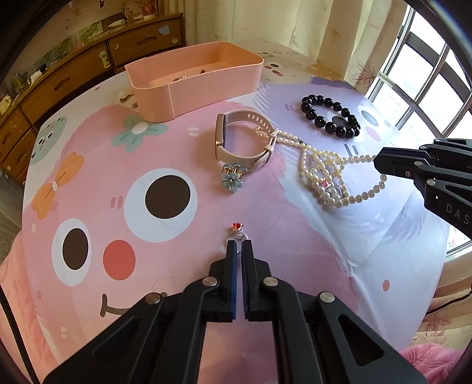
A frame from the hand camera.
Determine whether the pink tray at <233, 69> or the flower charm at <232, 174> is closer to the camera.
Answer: flower charm
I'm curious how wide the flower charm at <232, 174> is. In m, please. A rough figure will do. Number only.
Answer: 0.02
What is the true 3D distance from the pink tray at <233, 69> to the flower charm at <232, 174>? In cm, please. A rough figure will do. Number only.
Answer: 13
